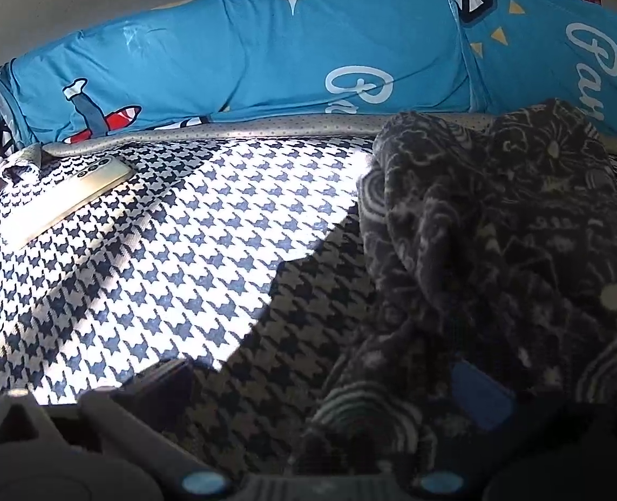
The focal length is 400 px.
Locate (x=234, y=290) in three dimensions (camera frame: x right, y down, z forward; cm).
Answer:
(-5.2, 2.8, 27.5)

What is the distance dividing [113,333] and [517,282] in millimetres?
254

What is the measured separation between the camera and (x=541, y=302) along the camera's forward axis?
0.549 feet

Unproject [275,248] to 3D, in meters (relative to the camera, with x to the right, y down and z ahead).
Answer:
(-0.025, -0.001, 0.301)

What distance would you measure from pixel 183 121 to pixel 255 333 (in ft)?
1.060

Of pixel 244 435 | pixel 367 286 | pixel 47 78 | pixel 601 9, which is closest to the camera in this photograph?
pixel 244 435

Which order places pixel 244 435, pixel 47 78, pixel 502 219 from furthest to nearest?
1. pixel 47 78
2. pixel 502 219
3. pixel 244 435

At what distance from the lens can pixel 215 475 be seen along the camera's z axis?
0.060 m

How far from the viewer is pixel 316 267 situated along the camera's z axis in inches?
11.12

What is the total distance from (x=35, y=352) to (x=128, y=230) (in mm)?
134

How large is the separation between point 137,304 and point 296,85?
12.10 inches

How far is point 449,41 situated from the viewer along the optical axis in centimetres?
38.3

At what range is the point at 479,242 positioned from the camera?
0.199 metres

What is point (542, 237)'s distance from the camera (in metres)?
0.211

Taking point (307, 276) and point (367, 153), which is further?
point (367, 153)

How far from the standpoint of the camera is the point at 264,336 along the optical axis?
244 mm

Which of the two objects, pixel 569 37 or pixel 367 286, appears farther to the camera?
pixel 569 37

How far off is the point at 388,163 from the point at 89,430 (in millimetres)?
222

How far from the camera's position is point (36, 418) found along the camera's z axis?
0.221 ft

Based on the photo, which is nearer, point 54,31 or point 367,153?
point 367,153

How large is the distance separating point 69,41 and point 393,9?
1.493 ft

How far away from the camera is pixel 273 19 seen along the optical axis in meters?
0.412

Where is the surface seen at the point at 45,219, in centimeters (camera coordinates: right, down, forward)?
(-27.8, -3.6, 36.0)
